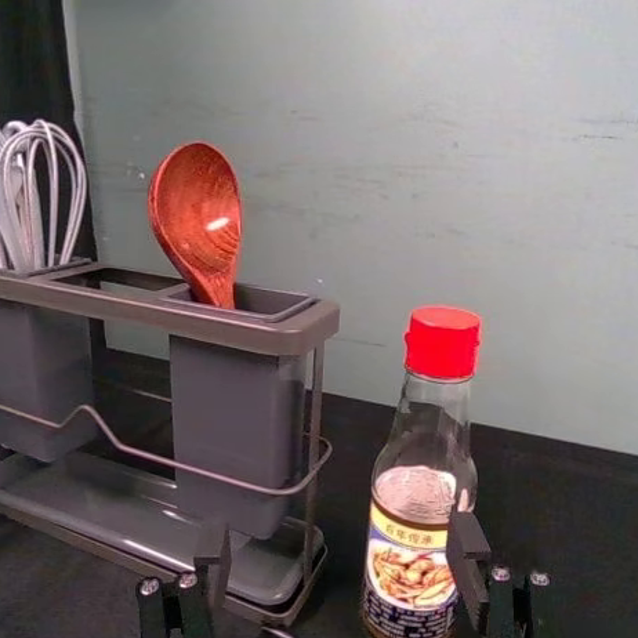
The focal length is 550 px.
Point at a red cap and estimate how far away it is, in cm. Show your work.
Pixel: (442, 337)
Edge pixels: (405, 337), (477, 347)
Apparent size = √((477 − 405)² + (347 − 337)²) = 73 px
Physical size ≈ 2.9 cm
Distance from the camera = focal length × physical size / apparent size = 550 × 2.9 / 73 = 21.8 cm
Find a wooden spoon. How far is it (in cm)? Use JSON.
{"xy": [194, 187], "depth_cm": 27.1}
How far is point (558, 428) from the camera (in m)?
0.78
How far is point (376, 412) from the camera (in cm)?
51.9
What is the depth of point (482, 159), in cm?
70.7
